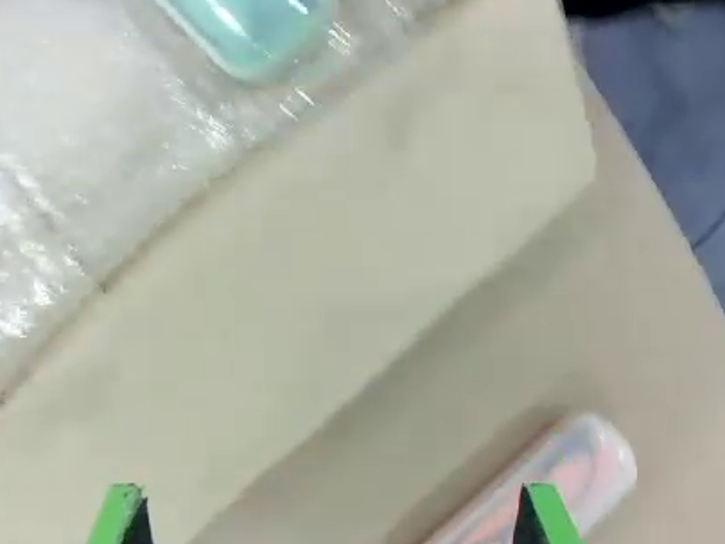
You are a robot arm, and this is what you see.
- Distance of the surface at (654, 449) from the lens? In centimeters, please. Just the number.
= 38.0
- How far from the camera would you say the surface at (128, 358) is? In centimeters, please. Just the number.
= 21.8
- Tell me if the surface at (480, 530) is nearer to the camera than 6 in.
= no
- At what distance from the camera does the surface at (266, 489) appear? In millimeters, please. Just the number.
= 327
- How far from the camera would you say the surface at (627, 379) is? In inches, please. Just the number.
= 14.5
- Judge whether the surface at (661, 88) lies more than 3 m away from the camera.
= no
